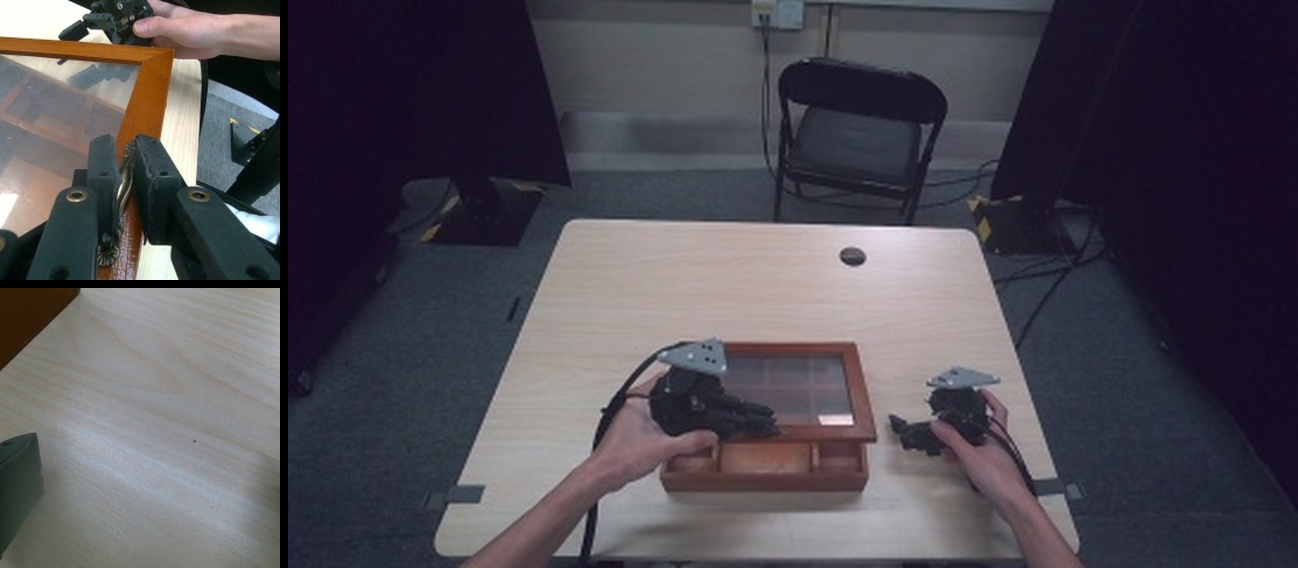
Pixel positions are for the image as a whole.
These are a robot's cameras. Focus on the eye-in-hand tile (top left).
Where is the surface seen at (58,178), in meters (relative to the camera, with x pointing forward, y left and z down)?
(0.151, 0.050, 0.024)

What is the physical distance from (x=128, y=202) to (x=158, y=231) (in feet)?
0.062

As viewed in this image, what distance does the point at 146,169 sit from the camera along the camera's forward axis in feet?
0.278

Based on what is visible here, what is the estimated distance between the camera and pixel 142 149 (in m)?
0.097

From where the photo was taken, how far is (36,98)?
0.197 metres

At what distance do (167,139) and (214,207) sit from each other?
0.262m

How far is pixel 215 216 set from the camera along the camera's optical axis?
0.220 feet

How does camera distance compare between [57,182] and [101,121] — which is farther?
[101,121]

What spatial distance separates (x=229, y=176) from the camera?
1.355 m

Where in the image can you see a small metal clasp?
(123, 180)

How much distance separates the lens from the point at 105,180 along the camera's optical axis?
0.253 ft

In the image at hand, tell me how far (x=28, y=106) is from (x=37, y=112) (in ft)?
0.036

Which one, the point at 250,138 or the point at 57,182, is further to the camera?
the point at 250,138

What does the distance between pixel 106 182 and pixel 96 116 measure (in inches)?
4.62

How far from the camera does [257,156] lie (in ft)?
1.599

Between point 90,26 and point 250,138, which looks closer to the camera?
point 90,26

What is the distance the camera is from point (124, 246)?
8.8 centimetres

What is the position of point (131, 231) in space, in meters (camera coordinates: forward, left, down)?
(0.092, 0.003, 0.033)
